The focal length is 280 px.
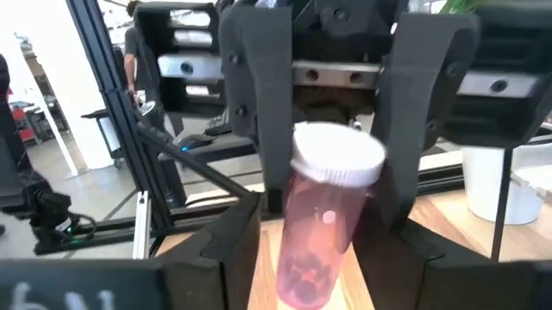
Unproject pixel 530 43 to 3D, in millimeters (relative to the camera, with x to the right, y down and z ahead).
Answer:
(99, -44, 109)

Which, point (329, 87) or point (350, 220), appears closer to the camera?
point (350, 220)

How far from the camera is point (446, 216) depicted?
1.599ft

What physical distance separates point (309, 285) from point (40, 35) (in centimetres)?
441.5

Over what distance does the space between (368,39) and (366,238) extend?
3.22 inches

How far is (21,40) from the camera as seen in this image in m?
3.44

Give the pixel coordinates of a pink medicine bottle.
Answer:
(321, 226)

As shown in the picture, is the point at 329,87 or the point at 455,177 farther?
the point at 455,177

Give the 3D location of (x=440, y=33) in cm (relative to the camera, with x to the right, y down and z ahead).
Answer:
(5.5, -4.2, 9.5)

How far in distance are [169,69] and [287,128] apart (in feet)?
0.27

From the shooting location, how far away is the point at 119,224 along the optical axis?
0.62m

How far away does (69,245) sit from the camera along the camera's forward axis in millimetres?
587

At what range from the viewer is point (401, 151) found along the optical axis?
85 millimetres

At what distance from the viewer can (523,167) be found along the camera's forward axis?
316 mm

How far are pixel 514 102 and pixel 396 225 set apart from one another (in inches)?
4.08

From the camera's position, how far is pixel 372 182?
0.08 meters

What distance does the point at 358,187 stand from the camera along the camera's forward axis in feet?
0.26

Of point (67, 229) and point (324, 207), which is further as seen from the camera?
point (67, 229)
